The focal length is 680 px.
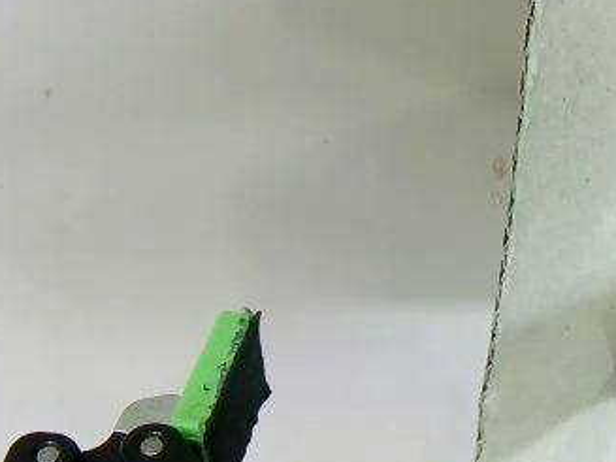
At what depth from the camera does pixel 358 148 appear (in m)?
0.275

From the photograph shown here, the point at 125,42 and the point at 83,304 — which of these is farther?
the point at 83,304

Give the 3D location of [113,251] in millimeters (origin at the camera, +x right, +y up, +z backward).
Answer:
(-91, -11, -313)

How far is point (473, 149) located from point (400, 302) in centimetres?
8.3

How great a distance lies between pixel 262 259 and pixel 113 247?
71 mm

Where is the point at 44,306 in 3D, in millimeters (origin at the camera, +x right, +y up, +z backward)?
(-137, -40, -335)

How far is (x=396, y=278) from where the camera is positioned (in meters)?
0.307

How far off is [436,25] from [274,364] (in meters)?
0.185

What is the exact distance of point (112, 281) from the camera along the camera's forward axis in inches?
12.68

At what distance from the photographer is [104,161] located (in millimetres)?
289

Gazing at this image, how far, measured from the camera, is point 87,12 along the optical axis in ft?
0.837

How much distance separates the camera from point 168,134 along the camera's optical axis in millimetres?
279

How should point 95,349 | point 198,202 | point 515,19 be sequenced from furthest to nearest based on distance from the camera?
point 95,349
point 198,202
point 515,19

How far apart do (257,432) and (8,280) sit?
153 mm

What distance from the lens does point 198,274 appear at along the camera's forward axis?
315 millimetres

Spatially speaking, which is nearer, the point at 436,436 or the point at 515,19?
the point at 515,19

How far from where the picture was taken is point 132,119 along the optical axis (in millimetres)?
278

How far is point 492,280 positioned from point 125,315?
0.587 ft

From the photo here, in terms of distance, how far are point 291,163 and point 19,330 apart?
18.3 centimetres

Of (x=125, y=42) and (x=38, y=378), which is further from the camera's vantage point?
(x=38, y=378)

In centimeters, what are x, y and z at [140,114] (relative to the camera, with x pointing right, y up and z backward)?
(-7.0, 4.7, -27.6)

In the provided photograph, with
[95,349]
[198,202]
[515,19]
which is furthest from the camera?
[95,349]

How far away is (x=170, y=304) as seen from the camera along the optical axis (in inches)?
12.84
